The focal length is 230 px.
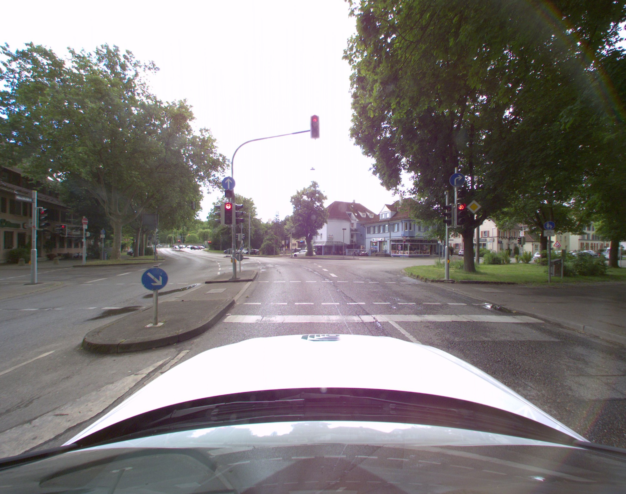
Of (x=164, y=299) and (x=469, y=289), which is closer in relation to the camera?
(x=164, y=299)

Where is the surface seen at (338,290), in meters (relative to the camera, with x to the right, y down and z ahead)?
(0.75, 1.55, 8.15)

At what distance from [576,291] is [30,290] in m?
20.2

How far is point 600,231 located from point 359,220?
43735mm

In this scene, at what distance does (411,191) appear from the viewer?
16.4 m

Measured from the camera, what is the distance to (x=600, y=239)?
1796cm

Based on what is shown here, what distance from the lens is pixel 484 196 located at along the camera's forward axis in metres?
12.6

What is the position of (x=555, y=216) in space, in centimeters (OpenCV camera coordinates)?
(2266, -278, 2229)

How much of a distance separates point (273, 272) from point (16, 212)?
1070 inches

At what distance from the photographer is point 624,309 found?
5772mm

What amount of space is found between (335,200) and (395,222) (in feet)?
72.7

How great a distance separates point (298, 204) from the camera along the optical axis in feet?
122

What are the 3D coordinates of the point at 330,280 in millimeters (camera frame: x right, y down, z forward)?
(627, 1587, 10753)

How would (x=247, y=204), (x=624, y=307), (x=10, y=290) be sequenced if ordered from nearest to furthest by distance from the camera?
(x=624, y=307)
(x=10, y=290)
(x=247, y=204)

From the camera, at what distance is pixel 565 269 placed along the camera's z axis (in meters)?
13.5

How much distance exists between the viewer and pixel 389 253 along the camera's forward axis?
47.5m

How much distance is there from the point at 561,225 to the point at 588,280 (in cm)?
1444

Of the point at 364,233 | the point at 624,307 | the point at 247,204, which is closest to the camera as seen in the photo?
the point at 624,307

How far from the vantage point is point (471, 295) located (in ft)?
24.7

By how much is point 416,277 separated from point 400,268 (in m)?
6.98

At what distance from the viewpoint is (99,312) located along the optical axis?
19.1 ft

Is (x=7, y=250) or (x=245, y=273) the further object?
(x=7, y=250)

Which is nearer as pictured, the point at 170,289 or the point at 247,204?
the point at 170,289
